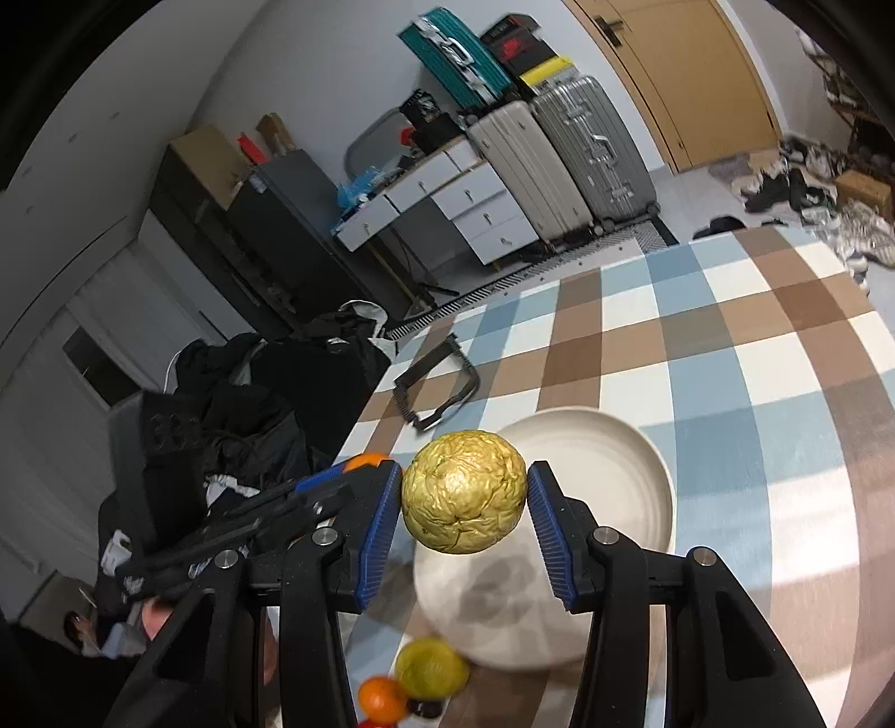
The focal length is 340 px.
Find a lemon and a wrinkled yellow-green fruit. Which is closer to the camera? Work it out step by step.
Lemon: at (431, 670), depth: about 16.3 cm
Wrinkled yellow-green fruit: at (465, 502), depth: about 10.8 cm
Comparison: 10.8 < 16.3
Answer: wrinkled yellow-green fruit
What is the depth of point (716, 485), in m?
0.179
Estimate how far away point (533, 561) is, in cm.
22.6
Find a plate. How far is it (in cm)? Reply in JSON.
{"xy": [627, 476], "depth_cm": 22.4}
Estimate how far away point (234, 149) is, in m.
1.921
